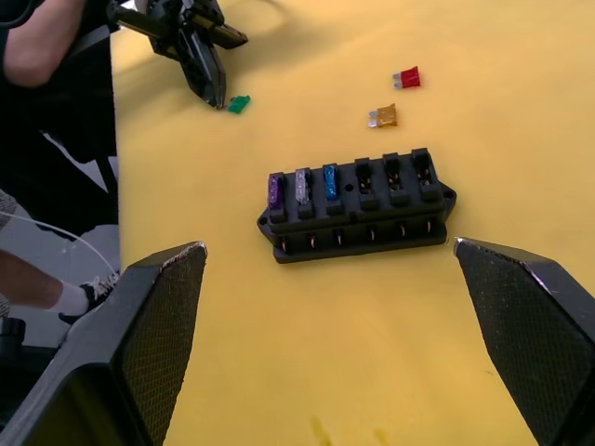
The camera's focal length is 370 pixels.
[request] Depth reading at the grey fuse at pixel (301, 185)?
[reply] About 19 cm.
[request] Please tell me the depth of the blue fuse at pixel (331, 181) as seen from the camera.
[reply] About 19 cm.
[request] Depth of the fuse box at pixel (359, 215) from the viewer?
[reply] About 18 cm.
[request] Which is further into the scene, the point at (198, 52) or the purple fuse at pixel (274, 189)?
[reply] The point at (198, 52).
